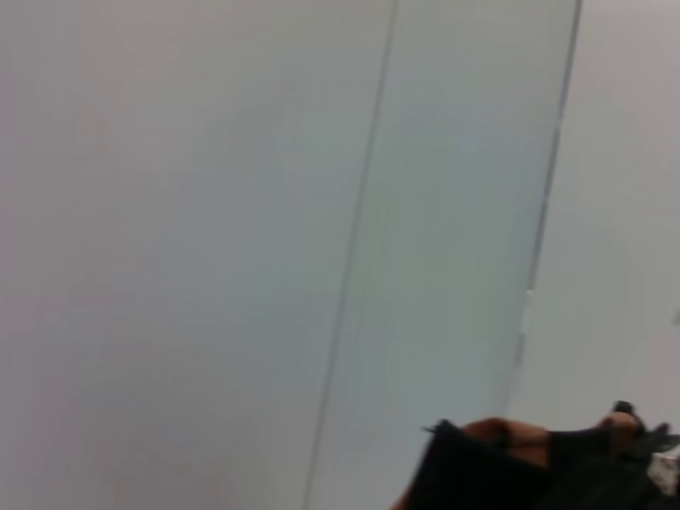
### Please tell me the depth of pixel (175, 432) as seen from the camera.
19.6 in or so.

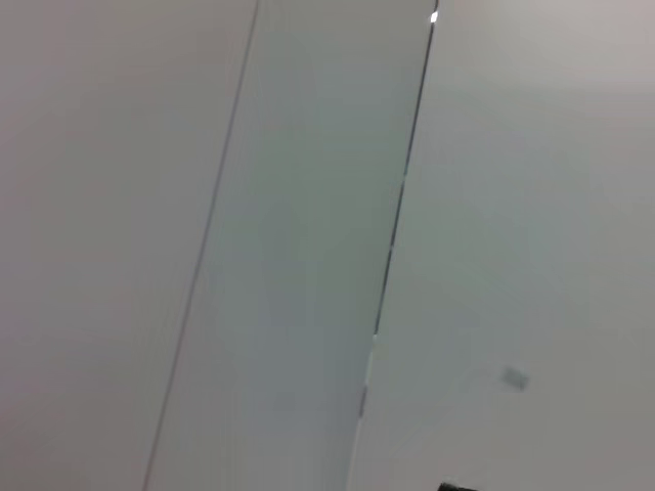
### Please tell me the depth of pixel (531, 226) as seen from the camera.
33.8 in or so.

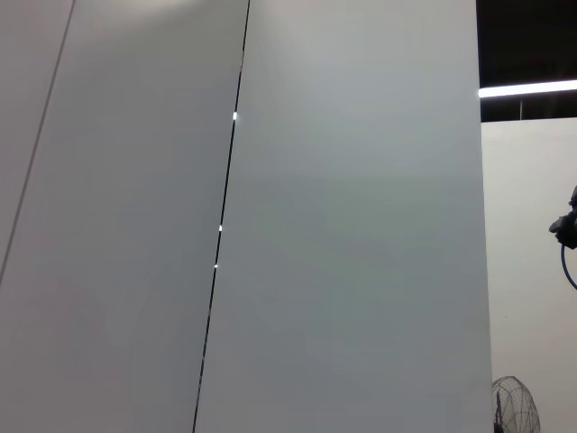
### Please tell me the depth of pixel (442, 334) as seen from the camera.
29.9 in or so.

